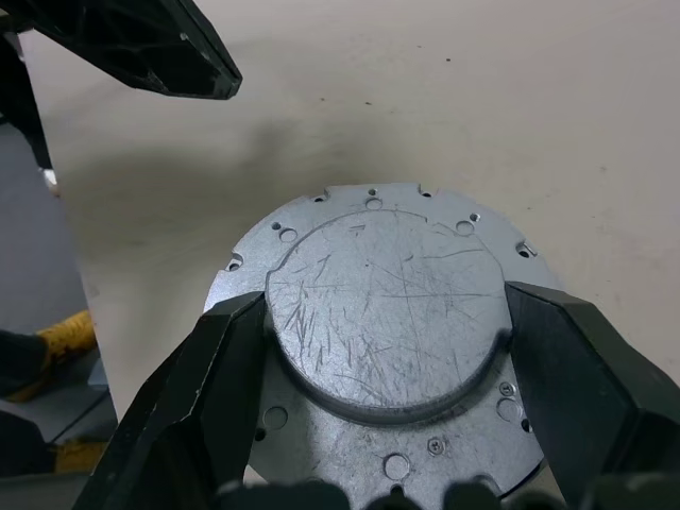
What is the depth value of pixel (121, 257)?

16.3 centimeters

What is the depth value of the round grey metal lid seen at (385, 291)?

9.6 centimeters

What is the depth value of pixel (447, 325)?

9.2 centimeters

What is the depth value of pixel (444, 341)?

9.0 centimeters

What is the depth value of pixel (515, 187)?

16.2 centimeters

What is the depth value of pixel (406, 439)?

8.4 centimeters

